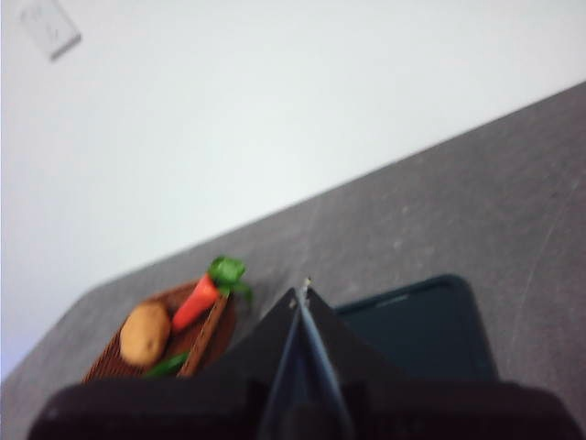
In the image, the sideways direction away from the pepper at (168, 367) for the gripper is right.
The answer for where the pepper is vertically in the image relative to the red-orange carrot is down.
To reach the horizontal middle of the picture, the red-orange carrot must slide right.
